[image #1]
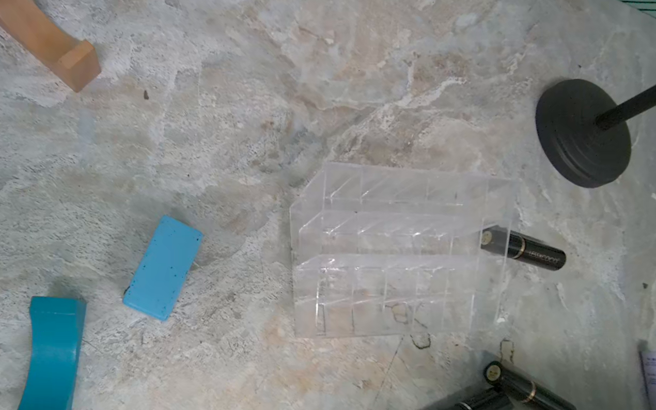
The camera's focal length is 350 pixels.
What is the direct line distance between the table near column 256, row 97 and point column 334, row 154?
7.8 centimeters
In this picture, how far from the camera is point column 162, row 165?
24.1 centimeters
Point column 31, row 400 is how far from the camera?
15.6 centimeters
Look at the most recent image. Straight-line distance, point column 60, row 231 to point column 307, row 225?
17.4 centimeters
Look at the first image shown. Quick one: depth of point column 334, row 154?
30.7 centimeters
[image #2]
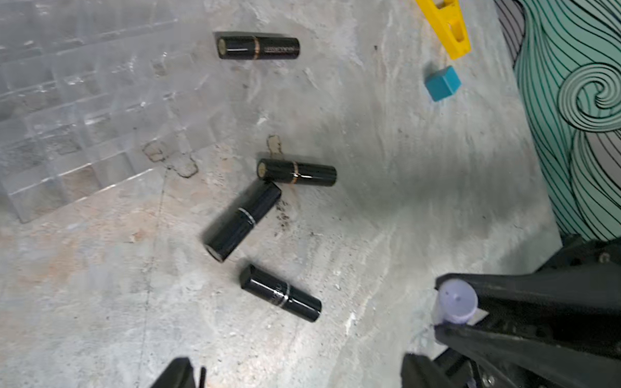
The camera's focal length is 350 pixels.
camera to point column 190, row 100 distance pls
28.9 centimeters
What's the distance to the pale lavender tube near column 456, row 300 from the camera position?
19.5 centimeters
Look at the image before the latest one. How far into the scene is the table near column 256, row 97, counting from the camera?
29.1 centimeters
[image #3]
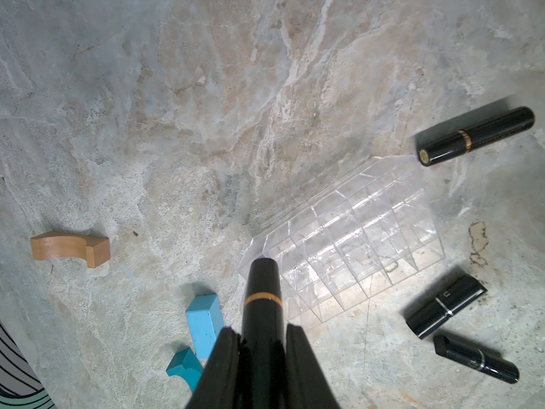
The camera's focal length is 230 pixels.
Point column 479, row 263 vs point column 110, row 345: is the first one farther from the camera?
no
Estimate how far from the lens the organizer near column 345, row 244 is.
24.5 centimeters
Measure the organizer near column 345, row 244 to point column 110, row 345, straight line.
32.4 centimeters
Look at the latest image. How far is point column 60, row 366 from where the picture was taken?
30.3 centimeters
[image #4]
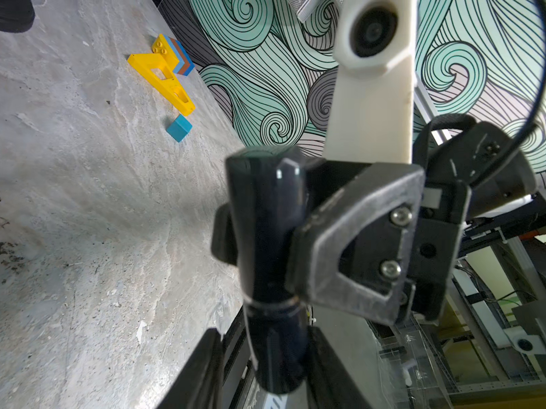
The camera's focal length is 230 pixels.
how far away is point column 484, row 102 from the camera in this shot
53.2 centimeters
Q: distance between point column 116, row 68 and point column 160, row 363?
42.3 centimeters
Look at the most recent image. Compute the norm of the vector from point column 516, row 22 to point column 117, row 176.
77.2 centimeters
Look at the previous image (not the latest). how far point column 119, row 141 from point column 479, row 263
38.9 centimeters
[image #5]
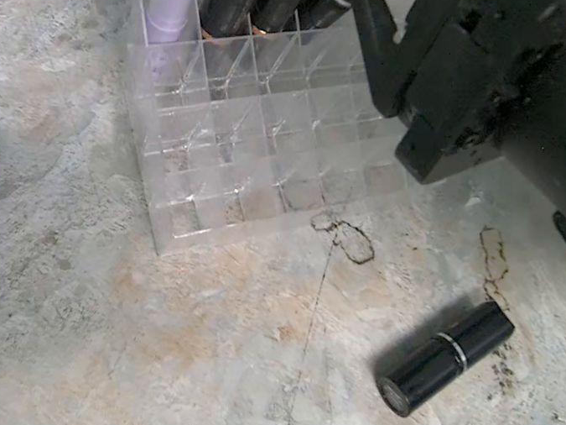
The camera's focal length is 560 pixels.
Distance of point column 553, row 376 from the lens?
33.7 centimeters
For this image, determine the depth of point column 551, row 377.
33.7 centimeters
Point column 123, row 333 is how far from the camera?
25.4 centimeters
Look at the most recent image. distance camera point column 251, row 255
28.8 centimeters
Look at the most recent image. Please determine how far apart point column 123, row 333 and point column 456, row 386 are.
17.1 centimeters
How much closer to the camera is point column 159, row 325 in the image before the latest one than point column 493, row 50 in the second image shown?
35.1 centimeters
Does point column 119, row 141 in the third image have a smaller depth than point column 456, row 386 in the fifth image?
yes
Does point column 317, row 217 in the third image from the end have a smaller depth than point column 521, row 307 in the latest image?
yes
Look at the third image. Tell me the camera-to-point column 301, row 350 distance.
7.6 centimeters
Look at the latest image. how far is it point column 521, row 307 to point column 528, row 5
21.8 centimeters
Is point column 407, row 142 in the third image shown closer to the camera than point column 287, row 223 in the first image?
yes
